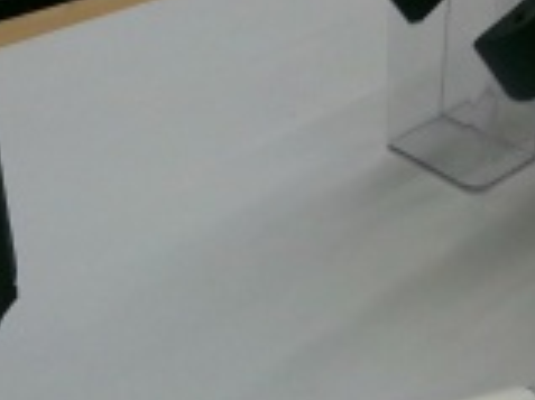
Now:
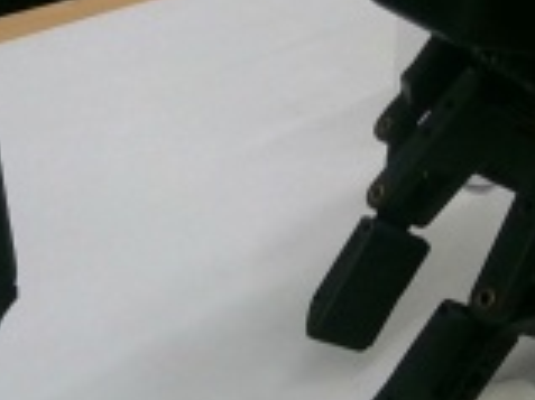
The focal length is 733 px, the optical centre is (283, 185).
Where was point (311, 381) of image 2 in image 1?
[307, 389]
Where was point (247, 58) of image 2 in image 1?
[240, 61]
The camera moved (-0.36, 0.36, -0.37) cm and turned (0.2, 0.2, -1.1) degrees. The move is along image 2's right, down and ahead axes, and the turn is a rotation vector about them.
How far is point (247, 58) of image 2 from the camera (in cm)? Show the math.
In image 1: (240, 61)
Lens distortion: small
With the camera's turn undone = (240, 61) rotated by (-0.2, -0.2, 1.1) degrees = (240, 63)
Disparity in x = 240 - 247 = -7 px, too small to triangulate
Depth ~ 47.0 cm
